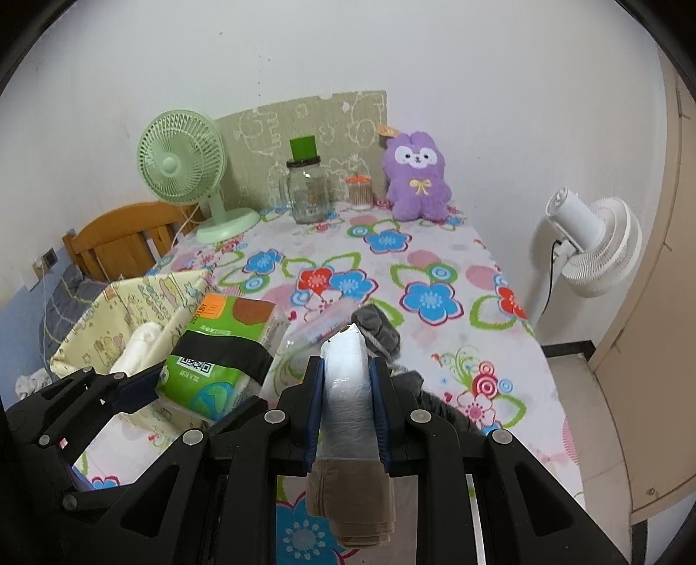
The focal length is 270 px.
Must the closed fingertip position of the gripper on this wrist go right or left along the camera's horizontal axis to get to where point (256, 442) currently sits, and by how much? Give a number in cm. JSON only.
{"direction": "left", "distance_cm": 2.6}

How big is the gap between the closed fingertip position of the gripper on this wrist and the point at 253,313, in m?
0.059

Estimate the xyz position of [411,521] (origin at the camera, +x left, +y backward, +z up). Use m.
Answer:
(-0.048, -0.140, -0.162)

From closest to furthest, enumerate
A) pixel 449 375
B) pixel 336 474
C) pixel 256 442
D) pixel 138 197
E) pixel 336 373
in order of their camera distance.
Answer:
pixel 256 442, pixel 336 474, pixel 336 373, pixel 449 375, pixel 138 197

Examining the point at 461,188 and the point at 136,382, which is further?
the point at 461,188

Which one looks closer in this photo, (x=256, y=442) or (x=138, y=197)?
(x=256, y=442)

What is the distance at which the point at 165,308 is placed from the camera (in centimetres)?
28.0

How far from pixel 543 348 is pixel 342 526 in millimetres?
1252

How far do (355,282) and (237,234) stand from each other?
34.7cm

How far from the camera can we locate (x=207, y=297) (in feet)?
0.496

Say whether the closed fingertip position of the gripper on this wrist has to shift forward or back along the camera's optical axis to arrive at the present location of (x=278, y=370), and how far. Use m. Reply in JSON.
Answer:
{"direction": "forward", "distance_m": 0.136}

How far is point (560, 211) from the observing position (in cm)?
43.5

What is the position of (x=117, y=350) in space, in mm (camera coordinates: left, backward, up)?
(317, -267, -74)

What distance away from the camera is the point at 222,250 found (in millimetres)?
512

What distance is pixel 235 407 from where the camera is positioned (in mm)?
108

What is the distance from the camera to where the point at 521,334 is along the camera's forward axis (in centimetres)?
26.1

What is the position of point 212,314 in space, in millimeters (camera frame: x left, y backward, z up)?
(76, -141, -9)

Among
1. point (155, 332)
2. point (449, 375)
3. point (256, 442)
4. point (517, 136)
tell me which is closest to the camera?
point (256, 442)

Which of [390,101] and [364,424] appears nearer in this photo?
[364,424]

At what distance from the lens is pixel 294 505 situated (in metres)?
0.158

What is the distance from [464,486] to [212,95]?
2.633 ft

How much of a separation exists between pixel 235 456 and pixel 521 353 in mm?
286

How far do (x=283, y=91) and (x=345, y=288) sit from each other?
0.515 meters

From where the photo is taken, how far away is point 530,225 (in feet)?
2.043

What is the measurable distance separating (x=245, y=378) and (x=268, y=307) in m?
0.041

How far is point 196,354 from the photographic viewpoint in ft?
0.397

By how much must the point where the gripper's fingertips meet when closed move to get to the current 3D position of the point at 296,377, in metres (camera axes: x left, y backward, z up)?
(0.051, -0.127, -0.043)
